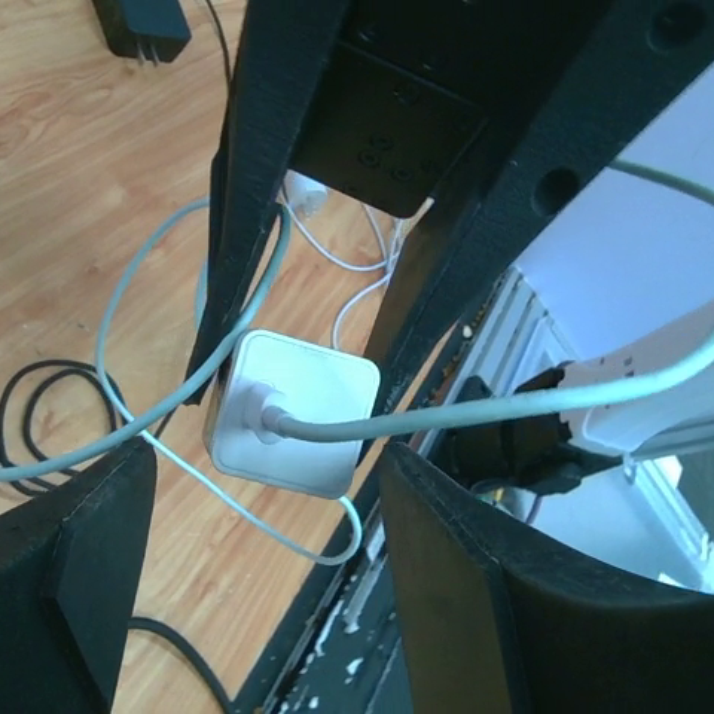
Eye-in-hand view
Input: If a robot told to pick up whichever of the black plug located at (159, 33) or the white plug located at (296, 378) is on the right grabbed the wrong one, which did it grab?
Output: the black plug
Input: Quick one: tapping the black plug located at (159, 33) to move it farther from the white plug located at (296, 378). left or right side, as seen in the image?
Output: right
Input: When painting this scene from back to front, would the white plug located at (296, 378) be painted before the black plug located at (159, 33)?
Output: no
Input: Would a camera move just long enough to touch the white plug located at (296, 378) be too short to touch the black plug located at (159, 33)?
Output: yes
